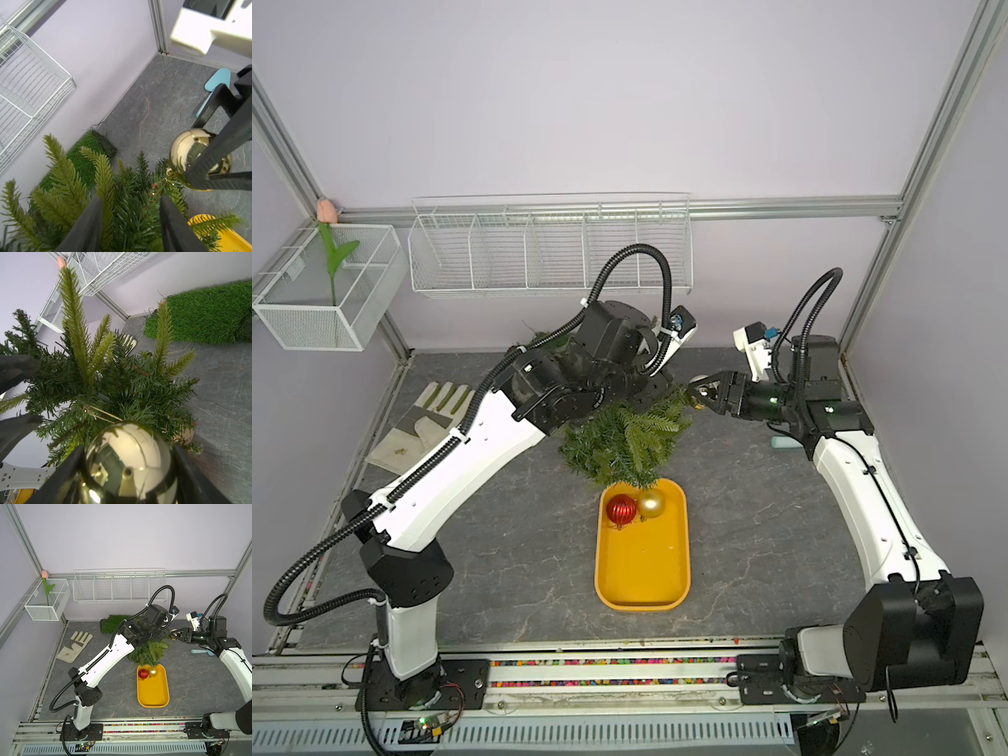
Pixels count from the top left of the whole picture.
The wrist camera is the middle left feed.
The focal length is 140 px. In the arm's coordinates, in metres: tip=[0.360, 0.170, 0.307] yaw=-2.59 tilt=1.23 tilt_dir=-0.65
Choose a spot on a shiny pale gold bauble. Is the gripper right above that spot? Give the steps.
Shiny pale gold bauble: pixel (129, 454)
Spot straight below the gripper: (127, 454)
Offset right in the picture ≈ 0.018 m
Offset up in the picture ≈ -0.003 m
Picture right, in the arm's axes = (cos(yaw), sin(yaw)) = (cos(-2.59), sin(-2.59)) = (-0.852, -0.524)
Picture up, in the arm's axes = (-sin(yaw), cos(yaw)) = (0.524, -0.852)
Move = offset right × picture right + offset up × picture up = 0.018 × (-0.852, -0.524) + (-0.003) × (0.524, -0.852) = (-0.017, -0.007) m
Target = tip + move = (0.360, 0.170) + (-0.017, -0.007) = (0.343, 0.163) m
Distance to move = √((-0.017)² + (-0.007)²) = 0.018 m
Lined up (within 0.02 m)? 0.018 < 0.02, so yes
